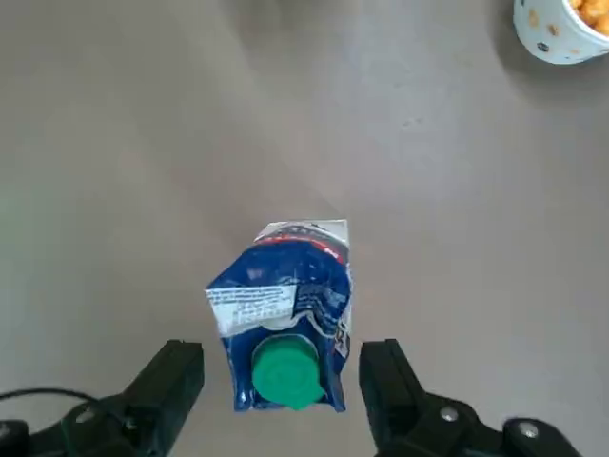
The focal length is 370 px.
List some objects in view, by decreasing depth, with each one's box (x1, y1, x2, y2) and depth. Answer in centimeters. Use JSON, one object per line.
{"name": "white spotted cup", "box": [514, 0, 609, 65], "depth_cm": 27.6}
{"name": "blue carton", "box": [206, 220, 352, 412], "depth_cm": 15.9}

